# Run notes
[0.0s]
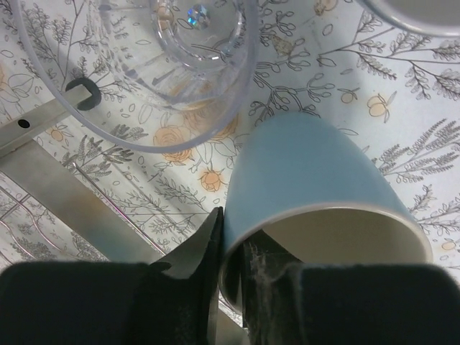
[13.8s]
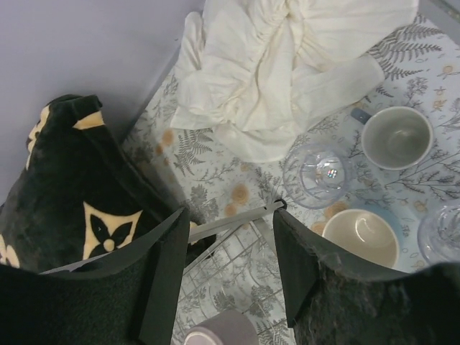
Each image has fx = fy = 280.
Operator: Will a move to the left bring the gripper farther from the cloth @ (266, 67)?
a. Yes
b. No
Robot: a. Yes
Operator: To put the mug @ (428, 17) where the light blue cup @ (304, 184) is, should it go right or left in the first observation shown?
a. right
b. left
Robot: b. left
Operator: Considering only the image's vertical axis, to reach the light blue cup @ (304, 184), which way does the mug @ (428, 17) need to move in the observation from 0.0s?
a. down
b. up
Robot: a. down
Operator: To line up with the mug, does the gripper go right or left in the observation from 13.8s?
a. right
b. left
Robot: a. right
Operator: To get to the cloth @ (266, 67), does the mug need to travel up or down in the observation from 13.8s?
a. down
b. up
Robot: b. up
